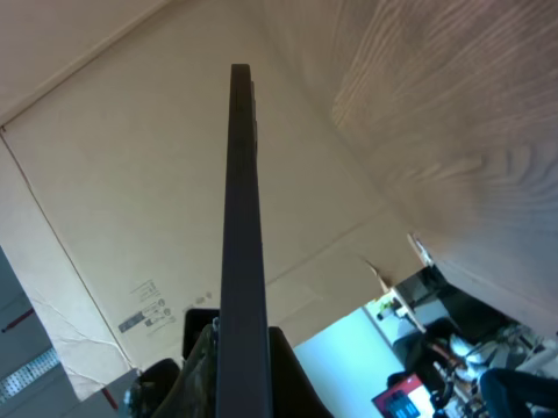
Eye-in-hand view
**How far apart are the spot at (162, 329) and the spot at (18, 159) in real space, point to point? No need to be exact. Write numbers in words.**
five hundred three millimetres

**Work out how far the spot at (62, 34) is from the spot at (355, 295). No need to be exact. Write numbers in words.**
seven hundred eighty-three millimetres

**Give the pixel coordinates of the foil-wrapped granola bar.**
not visible

